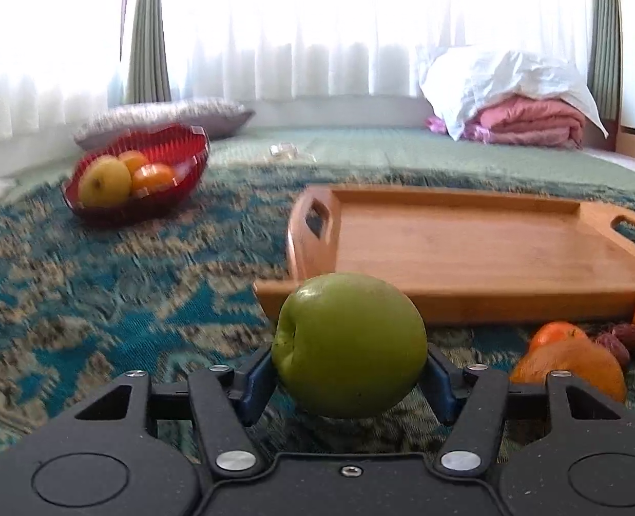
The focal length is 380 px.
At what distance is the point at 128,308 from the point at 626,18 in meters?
2.039

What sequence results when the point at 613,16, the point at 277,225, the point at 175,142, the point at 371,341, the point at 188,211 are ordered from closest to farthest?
the point at 371,341 → the point at 277,225 → the point at 188,211 → the point at 175,142 → the point at 613,16

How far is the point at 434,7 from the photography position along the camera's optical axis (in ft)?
4.546

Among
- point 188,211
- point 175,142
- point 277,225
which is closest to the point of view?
point 277,225

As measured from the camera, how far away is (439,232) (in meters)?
0.343

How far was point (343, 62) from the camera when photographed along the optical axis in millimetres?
1544

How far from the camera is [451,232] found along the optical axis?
0.342 meters

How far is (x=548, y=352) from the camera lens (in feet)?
0.407

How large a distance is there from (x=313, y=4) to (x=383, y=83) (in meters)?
0.490

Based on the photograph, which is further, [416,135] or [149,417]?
[416,135]

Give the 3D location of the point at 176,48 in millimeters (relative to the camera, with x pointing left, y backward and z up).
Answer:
(690, -1543, 988)

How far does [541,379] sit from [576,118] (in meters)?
1.515

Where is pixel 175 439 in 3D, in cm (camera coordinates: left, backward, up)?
(5.7, -13.1, -7.0)

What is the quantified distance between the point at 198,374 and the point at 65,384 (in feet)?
0.410

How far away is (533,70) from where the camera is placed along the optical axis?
118.0cm

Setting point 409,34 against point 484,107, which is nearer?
point 484,107

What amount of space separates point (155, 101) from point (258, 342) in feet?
5.493

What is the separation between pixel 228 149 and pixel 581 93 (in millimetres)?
1345

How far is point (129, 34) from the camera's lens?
4.419ft

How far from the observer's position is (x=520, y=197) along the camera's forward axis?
0.415 meters

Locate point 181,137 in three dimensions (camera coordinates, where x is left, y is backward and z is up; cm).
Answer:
(21.1, -54.2, 18.3)

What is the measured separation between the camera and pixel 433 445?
136 mm

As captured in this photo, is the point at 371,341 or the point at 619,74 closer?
the point at 371,341
